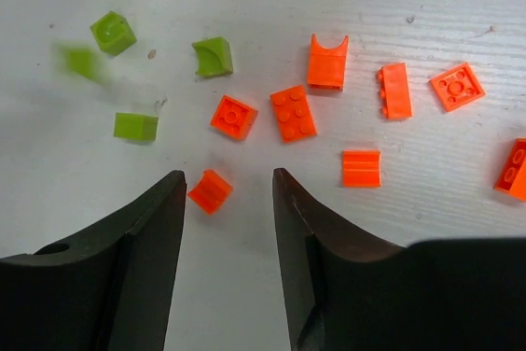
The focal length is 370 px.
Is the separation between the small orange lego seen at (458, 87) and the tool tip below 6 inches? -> Yes.
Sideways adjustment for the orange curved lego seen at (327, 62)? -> Estimate: 1.7 inches to the right.
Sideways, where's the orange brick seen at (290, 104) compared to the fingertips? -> From here, 1.1 inches to the right.
